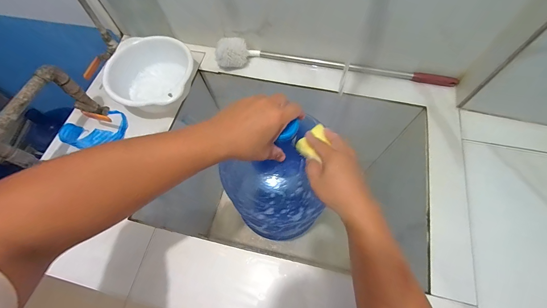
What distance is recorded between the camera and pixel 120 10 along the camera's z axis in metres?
0.589

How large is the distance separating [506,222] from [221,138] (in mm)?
973

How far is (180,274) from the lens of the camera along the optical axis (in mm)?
458

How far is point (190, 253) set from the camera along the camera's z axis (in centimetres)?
47.3

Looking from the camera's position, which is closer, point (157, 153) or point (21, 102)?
point (157, 153)

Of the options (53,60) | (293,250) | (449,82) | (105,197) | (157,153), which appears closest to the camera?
(105,197)

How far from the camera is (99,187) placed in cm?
24.2

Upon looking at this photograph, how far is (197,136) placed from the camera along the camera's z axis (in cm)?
29.5

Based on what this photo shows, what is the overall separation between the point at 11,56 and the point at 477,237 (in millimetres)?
2020

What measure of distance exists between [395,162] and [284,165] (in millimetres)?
406

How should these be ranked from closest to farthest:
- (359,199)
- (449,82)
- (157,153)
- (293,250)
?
(157,153), (359,199), (449,82), (293,250)

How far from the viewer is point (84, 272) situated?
46.9 centimetres

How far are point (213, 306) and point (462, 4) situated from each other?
0.788 metres

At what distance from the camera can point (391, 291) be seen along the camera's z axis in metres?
0.286

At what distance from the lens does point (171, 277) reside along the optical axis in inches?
17.81

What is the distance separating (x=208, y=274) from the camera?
0.469 metres

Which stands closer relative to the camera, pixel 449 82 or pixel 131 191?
pixel 131 191

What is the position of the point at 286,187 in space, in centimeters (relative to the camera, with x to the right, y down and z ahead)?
(2.3, 6.0, 44.3)

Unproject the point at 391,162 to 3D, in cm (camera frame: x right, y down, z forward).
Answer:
(34.2, 2.4, 72.2)

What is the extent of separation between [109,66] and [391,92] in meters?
0.683

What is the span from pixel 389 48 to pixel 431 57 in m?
0.093

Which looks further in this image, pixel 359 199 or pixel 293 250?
pixel 293 250

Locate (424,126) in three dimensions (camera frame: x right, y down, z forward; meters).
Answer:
(0.350, -0.062, 0.574)
